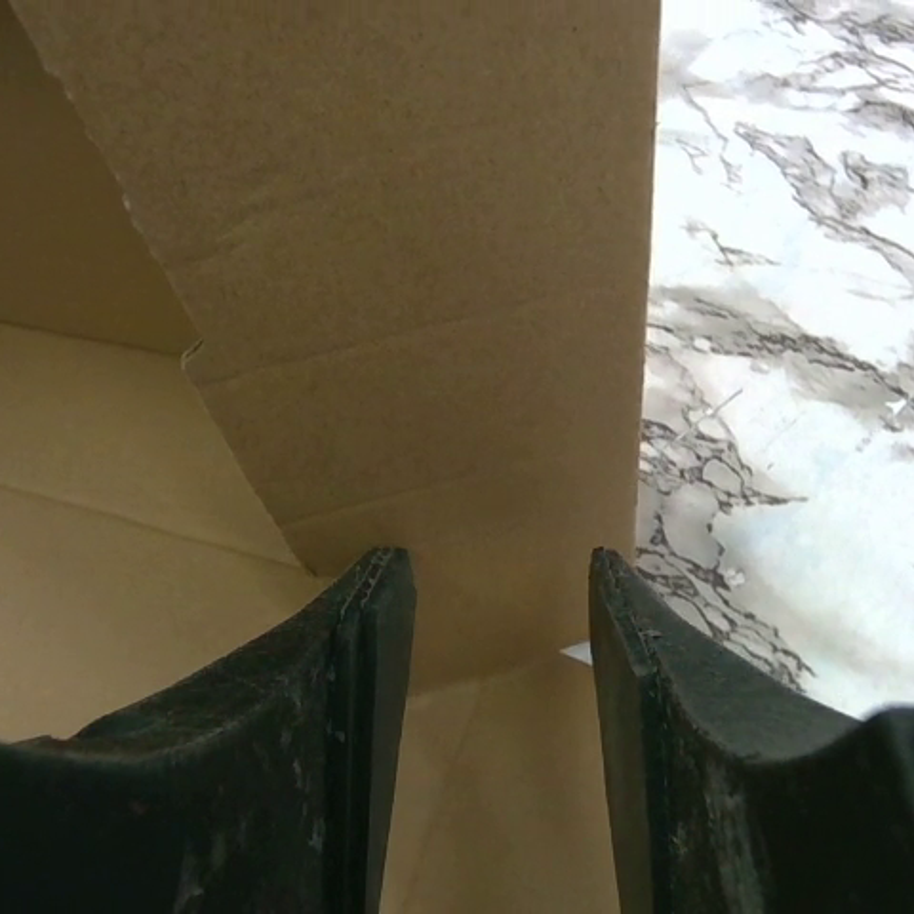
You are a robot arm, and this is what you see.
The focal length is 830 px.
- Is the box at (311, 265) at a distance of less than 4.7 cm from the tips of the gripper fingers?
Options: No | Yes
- No
